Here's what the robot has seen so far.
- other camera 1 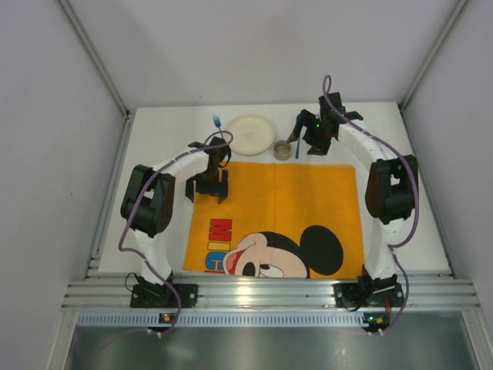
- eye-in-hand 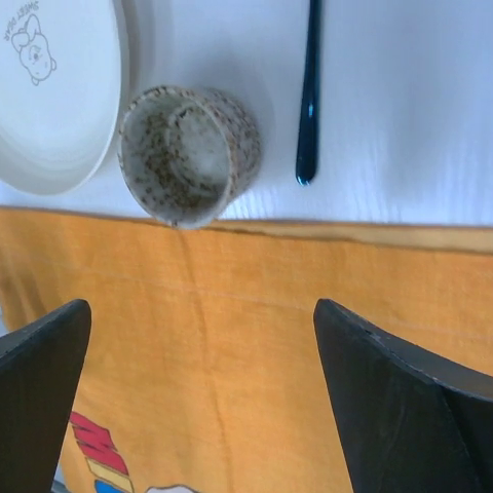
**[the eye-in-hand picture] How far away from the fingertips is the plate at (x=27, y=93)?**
23.5 centimeters

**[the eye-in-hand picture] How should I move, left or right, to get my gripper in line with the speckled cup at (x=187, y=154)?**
Left

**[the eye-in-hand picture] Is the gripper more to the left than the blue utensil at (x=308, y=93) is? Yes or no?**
Yes

